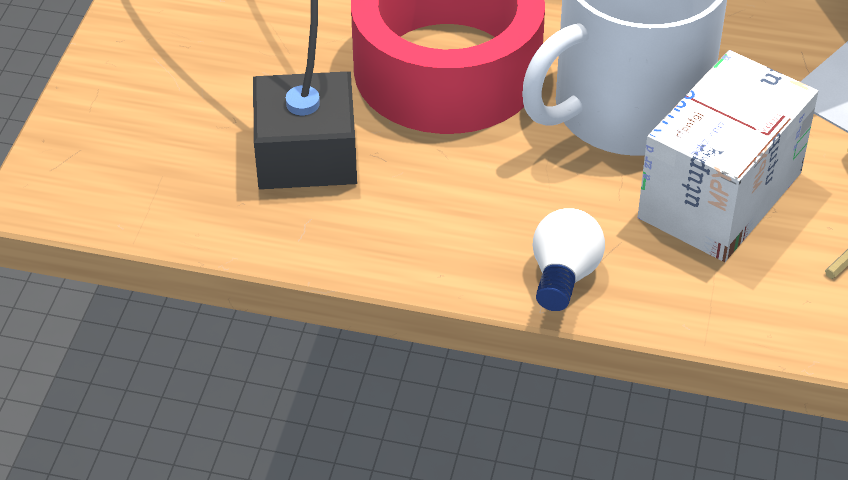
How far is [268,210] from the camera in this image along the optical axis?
0.956m

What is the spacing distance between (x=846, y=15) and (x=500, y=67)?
22.6 cm

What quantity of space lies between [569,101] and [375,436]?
957 millimetres

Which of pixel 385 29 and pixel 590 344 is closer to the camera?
pixel 590 344

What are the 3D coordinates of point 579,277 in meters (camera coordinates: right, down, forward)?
(0.077, 0.018, 0.901)

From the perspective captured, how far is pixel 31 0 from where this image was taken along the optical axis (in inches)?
92.45

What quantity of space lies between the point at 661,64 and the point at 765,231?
10.2 centimetres

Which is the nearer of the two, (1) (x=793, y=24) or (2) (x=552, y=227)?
(2) (x=552, y=227)

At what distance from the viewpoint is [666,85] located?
3.103 feet

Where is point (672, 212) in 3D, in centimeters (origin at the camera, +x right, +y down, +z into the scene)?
(12.6, -1.4, 93.0)

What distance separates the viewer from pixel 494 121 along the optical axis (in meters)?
0.996

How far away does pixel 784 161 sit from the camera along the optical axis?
93.5 cm

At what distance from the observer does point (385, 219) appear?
0.951 meters

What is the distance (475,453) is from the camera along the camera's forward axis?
6.119 feet

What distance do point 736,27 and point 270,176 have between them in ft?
0.954

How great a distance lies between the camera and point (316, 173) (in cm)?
95.8

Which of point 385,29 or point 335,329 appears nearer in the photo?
point 385,29
